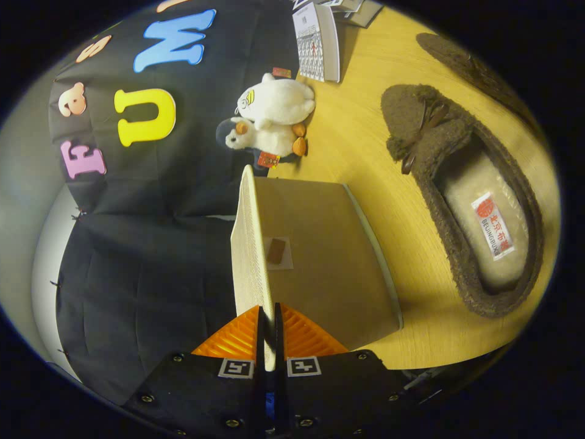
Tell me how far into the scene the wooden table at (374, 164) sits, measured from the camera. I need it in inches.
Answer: 10.8 inches
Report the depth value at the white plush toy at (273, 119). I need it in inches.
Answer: 16.3 inches
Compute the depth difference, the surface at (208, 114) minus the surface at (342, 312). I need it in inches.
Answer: 18.7 inches
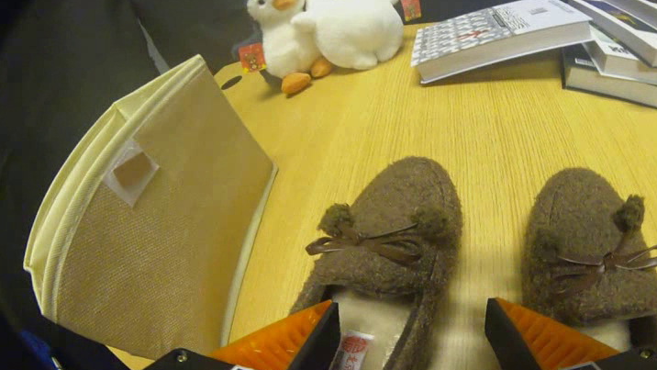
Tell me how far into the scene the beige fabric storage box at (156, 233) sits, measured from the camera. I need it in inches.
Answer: 7.6 inches
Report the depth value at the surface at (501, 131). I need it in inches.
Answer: 10.5 inches
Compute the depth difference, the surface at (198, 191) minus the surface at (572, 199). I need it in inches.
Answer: 4.2 inches
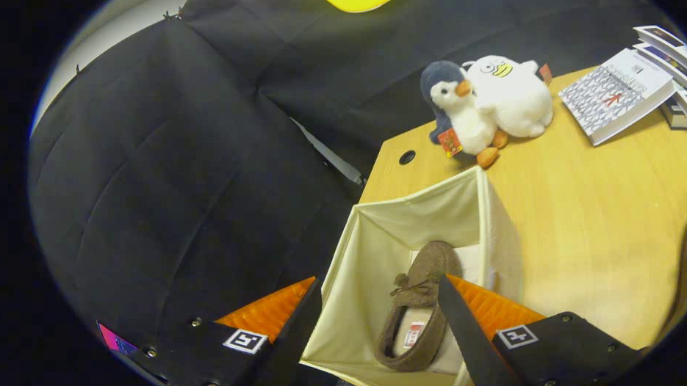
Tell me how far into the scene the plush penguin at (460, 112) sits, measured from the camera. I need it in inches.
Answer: 14.6 inches
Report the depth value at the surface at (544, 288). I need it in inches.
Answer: 8.1 inches
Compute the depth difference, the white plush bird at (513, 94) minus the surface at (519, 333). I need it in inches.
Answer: 9.7 inches
